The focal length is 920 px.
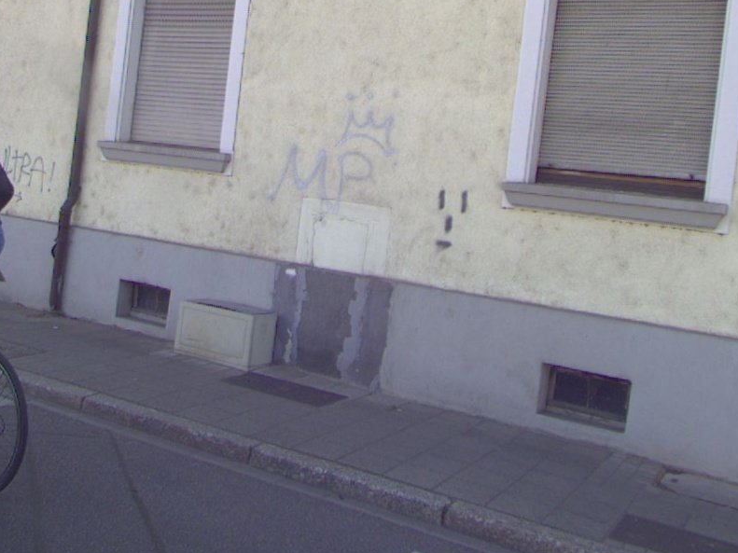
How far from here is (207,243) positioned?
8.12 m

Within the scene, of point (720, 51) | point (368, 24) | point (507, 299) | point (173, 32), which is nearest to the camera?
point (720, 51)

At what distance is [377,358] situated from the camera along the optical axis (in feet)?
24.0

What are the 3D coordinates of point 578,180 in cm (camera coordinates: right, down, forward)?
(153, -68, 690)

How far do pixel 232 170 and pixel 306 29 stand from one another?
52.9 inches

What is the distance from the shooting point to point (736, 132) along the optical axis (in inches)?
246

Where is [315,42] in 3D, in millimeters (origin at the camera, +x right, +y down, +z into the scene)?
(-454, -1894, 7620)

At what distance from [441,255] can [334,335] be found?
3.56 ft

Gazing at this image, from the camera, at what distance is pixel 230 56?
8.01 metres

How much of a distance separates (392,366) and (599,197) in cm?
200

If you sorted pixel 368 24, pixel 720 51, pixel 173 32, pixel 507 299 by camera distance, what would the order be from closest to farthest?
pixel 720 51
pixel 507 299
pixel 368 24
pixel 173 32

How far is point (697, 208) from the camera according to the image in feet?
20.5

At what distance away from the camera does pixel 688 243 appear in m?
6.42

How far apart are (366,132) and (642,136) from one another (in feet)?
6.91

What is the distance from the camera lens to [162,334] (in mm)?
8277

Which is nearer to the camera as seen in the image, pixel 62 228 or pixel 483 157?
pixel 483 157

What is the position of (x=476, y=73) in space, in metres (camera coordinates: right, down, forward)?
(0.81, -1.49, 7.00)

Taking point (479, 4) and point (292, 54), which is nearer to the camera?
point (479, 4)

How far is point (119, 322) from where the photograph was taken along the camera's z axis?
8.49 meters

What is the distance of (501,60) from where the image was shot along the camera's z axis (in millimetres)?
6943

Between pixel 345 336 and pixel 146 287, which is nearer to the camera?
pixel 345 336

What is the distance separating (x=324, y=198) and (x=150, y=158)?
6.00 feet

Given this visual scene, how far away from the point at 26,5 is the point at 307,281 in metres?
4.35
